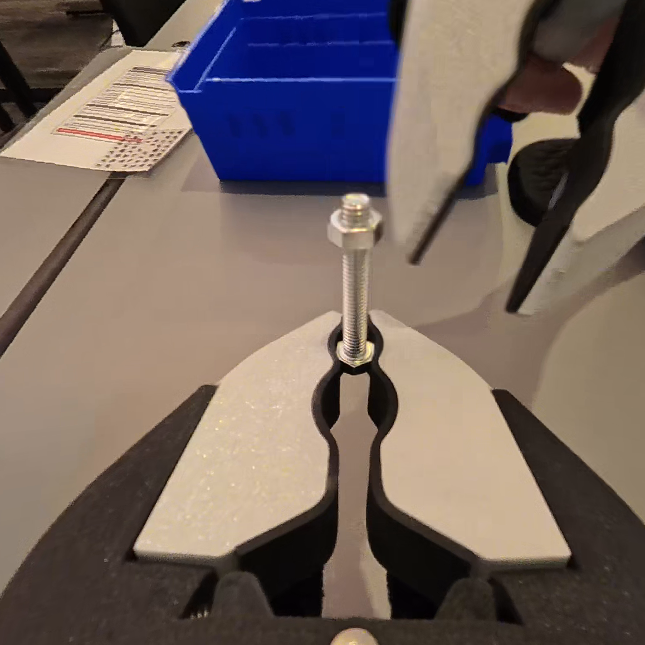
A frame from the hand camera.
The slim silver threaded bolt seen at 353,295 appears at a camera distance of 9.9 centimeters.
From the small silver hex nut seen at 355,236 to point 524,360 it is 26.1 centimeters.
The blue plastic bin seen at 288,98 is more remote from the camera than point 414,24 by 29.1 centimeters.
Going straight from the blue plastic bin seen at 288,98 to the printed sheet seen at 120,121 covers 29.3 centimeters.
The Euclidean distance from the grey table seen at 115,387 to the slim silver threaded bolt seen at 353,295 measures 28.3 centimeters.
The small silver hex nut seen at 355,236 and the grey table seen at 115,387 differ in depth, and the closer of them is the small silver hex nut.
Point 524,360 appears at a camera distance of 30.3 centimeters.
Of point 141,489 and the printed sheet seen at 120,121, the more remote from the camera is the printed sheet seen at 120,121.
